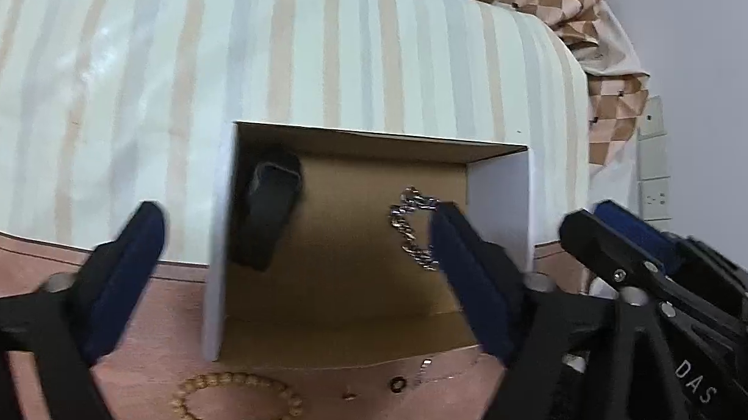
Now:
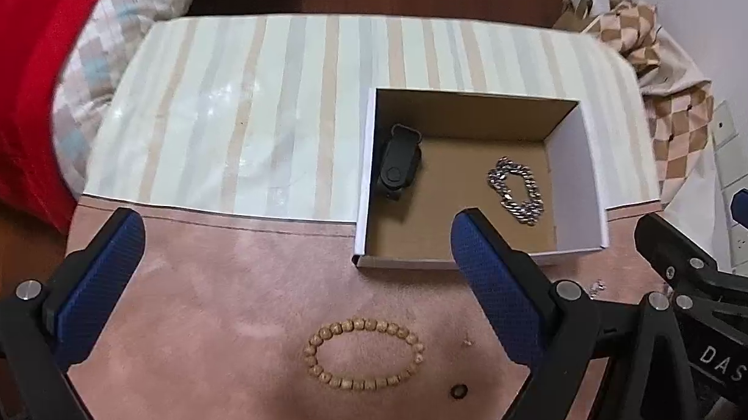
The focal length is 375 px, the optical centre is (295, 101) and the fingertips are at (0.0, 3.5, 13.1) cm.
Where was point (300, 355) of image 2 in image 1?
[167, 405]
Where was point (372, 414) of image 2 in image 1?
out of view
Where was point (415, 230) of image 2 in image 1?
[288, 278]
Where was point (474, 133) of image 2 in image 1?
[376, 155]
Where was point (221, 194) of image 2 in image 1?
[54, 220]
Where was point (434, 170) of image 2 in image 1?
[317, 201]
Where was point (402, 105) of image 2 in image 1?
[275, 137]
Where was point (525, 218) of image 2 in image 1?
[428, 264]
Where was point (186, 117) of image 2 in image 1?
[13, 109]
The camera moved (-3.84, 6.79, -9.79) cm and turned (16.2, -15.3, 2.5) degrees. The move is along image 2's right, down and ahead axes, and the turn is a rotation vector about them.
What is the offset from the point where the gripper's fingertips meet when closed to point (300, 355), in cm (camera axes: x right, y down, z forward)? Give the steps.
Match in image 1: (167, 405)
Lens distortion: too large to triangulate
Estimated depth ≈ 23.3 cm
Right of the camera ≈ 0.3 cm
Down from the camera ≈ 18.9 cm
Offset = (right, down, depth) − fingertips = (0.3, 18.9, 23.3) − (0.0, 3.5, 13.1) = (0.3, 15.4, 10.2) cm
If I closed now, would that point be between the fingertips? no
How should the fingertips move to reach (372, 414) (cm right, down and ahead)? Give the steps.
Match in image 1: out of view, so can't triangulate
Estimated depth ≈ 20.0 cm
Right of the camera ≈ 5.7 cm
Down from the camera ≈ 23.1 cm
Offset = (right, down, depth) − fingertips = (5.7, 23.1, 20.0) − (0.0, 3.5, 13.1) = (5.7, 19.6, 6.9) cm
If I closed now, would that point be between the fingertips? no
